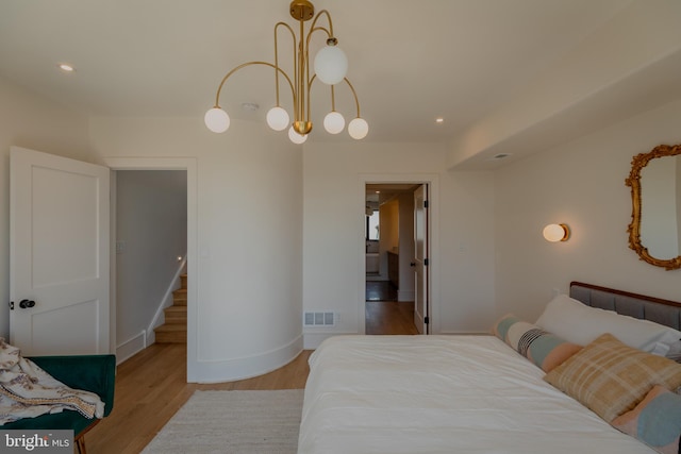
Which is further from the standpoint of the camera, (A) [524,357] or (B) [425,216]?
(B) [425,216]

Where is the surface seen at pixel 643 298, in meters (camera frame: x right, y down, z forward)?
(1.88, 0.44, 1.73)

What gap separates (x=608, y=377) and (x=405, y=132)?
2587 mm

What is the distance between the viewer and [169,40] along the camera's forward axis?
1621 millimetres

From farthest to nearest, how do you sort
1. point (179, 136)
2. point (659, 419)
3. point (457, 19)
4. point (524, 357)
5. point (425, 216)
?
point (425, 216), point (179, 136), point (524, 357), point (457, 19), point (659, 419)

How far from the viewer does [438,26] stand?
4.93 feet

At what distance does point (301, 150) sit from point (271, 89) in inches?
47.4

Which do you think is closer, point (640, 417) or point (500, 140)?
point (640, 417)

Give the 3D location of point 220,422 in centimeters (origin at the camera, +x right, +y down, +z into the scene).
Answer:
(-90, 147, 209)

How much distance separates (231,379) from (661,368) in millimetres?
2989

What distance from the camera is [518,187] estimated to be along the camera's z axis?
306 cm

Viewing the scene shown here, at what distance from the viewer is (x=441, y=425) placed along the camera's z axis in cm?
114

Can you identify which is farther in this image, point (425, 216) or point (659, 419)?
point (425, 216)

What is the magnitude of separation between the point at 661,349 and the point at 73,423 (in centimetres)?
303

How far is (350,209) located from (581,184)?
2.19m

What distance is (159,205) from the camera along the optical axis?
375 cm

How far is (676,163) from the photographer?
162 centimetres

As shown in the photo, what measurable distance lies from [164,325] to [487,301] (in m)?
4.15

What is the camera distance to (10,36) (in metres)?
1.58

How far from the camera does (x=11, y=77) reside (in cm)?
200

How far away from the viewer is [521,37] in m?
1.58

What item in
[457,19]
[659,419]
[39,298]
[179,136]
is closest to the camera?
[659,419]

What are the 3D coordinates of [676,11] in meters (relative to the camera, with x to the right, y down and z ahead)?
(1.41, -0.91, 1.17)
